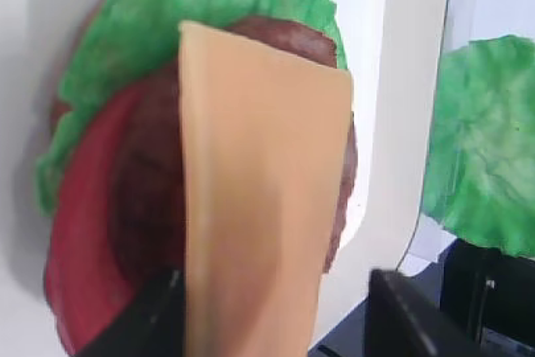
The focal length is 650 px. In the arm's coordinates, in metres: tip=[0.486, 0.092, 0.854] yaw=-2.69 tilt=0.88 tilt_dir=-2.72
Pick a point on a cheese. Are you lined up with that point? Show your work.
Cheese: at (255, 254)
Spot straight below the gripper: (239, 274)
Offset right in the picture ≈ 0.008 m
Offset up in the picture ≈ 0.000 m
Picture right, in the arm's axes = (cos(yaw), sin(yaw)) = (cos(-2.69), sin(-2.69)) = (-0.900, -0.436)
Picture up, in the arm's axes = (-sin(yaw), cos(yaw)) = (0.436, -0.900)
Move = offset right * picture right + offset up * picture up = 0.008 * (-0.900, -0.436) + 0.000 * (0.436, -0.900) = (-0.007, -0.003) m
Goal = tip + move = (0.486, 0.092) + (-0.007, -0.003) = (0.479, 0.089) m
Length of the move = sqrt((-0.007)^2 + (-0.003)^2) = 0.008 m
Lined up (within 0.02 m)? 0.008 < 0.02, so yes
